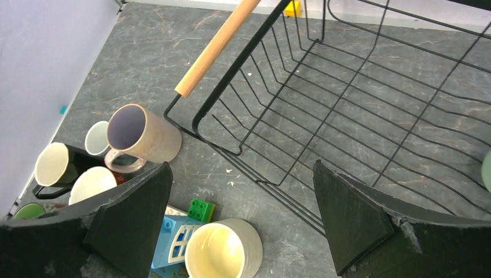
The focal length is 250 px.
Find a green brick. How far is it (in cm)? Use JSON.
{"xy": [201, 208], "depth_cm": 42.0}
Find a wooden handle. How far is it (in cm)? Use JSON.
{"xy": [227, 31], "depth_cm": 31.0}
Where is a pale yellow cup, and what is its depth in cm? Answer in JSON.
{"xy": [224, 248], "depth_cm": 42.4}
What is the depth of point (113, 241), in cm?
8.3
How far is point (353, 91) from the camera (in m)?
0.438
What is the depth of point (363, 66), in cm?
44.6
